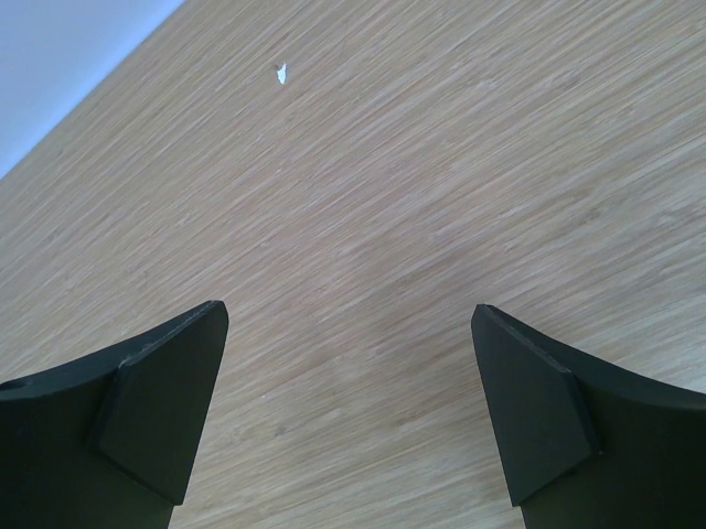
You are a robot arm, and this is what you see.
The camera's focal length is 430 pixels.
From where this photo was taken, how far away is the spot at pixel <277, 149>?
About 0.328 m.

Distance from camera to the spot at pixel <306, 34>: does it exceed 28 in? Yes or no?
no

